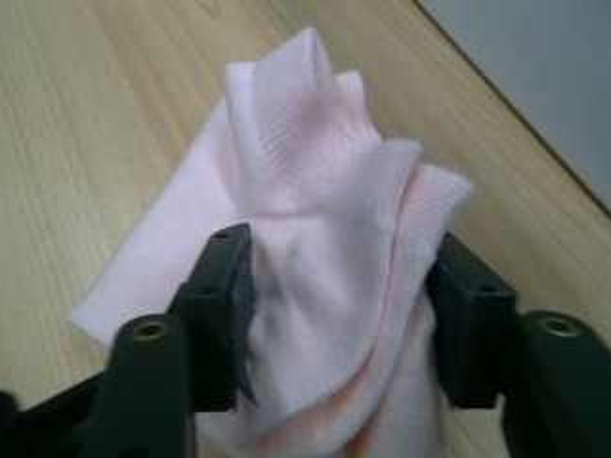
Farther one, the surface at (x=356, y=350) or the surface at (x=27, y=155)?
The surface at (x=27, y=155).

quick q: the surface at (x=283, y=353) under 20 centimetres from the cam? True or false?
True.

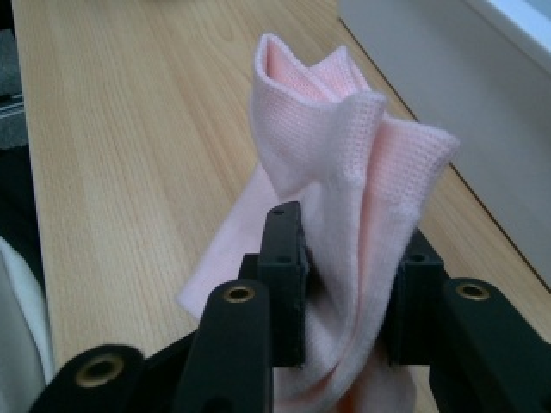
Farther one, the surface at (x=548, y=169) or the surface at (x=30, y=360)?
The surface at (x=30, y=360).

quick q: the surface at (x=310, y=166) under 12 centimetres from the cam? True or false?
True.

